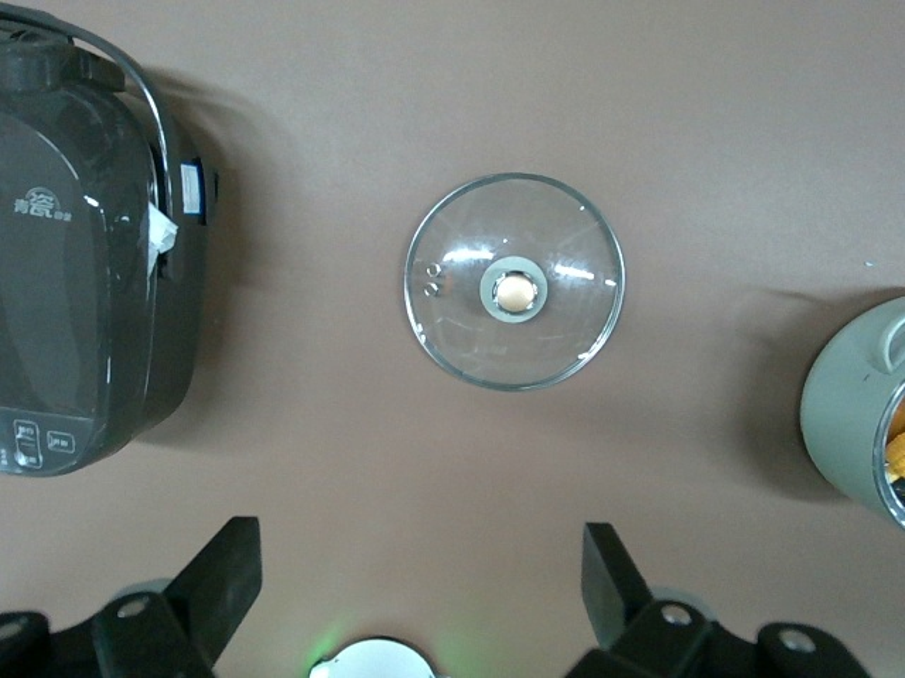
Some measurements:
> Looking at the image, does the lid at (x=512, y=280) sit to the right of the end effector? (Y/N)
Y
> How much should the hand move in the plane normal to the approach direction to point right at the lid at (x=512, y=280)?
It's 65 mm right and 93 mm up in the gripper's frame.
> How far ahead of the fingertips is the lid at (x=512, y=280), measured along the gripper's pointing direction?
Roughly 397 mm ahead of the tips.
